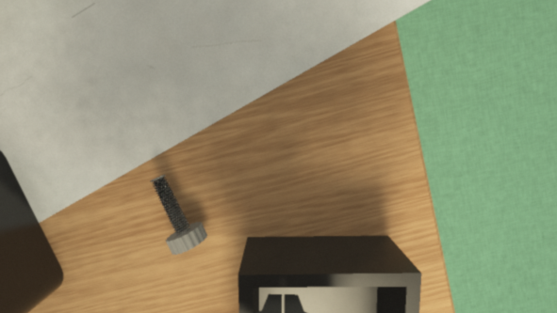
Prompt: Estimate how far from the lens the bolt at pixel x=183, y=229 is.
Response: The camera is 15.8 cm from the bolt at pixel x=183, y=229.

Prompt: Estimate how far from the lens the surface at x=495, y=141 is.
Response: The camera is 87.0 cm from the surface at x=495, y=141.

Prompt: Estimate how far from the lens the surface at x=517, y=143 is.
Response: The camera is 87.1 cm from the surface at x=517, y=143.

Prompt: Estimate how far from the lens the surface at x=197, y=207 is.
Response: The camera is 16.9 cm from the surface at x=197, y=207.

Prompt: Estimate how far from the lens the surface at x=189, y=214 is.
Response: The camera is 17.0 cm from the surface at x=189, y=214.

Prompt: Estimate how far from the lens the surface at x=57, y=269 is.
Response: The camera is 17.0 cm from the surface at x=57, y=269.

